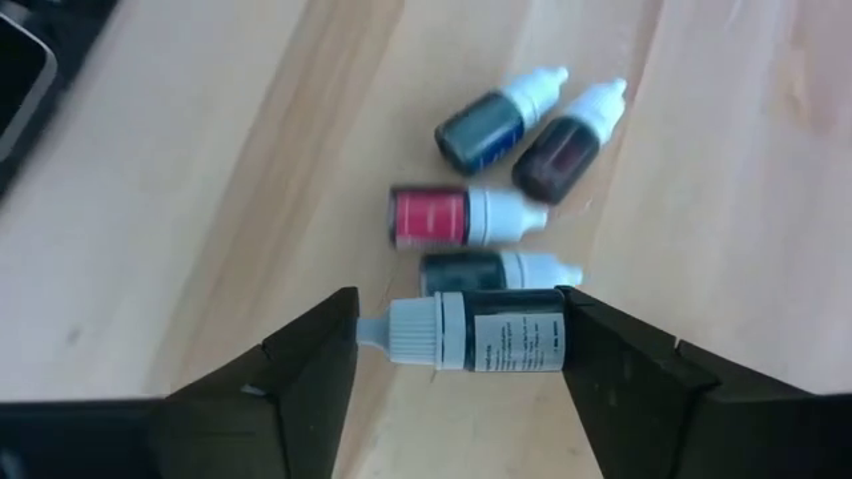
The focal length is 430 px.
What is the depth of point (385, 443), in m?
0.129
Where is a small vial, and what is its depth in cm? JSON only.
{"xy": [471, 330], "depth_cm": 9.0}
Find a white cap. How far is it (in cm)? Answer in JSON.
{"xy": [595, 108], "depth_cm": 13.7}
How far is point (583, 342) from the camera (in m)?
0.095
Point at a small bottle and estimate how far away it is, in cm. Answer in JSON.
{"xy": [483, 131], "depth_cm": 13.2}
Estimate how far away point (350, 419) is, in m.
0.130
